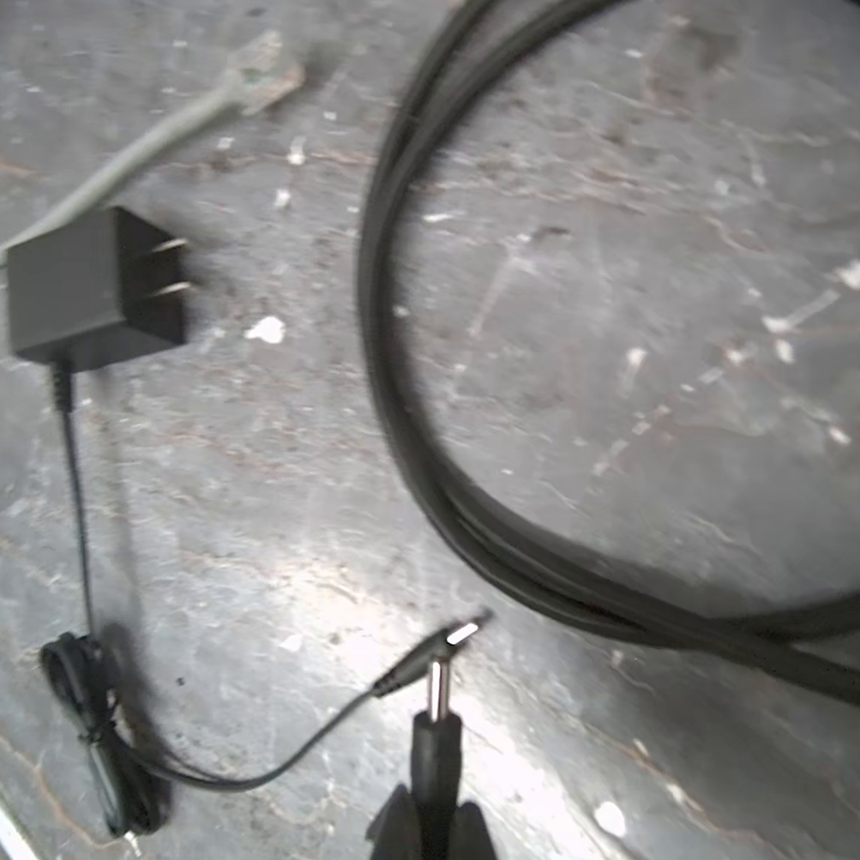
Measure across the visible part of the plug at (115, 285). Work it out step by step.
Physical span ≈ 5.5 cm
Endpoints: (8, 301), (182, 276)
Span in the image = √((182 - 8)² + (301 - 276)²) = 176 px
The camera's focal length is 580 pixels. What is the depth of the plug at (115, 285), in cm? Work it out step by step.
Distance = focal length · physical span / span in the image = 580 · 5.5 / 176 = 18.1 cm
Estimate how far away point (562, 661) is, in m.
0.146
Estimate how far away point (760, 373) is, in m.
0.133
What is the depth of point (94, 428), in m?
0.204
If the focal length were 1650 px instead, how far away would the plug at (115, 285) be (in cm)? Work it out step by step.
Distance = focal length · physical span / span in the image = 1650 · 5.5 / 176 = 51.6 cm
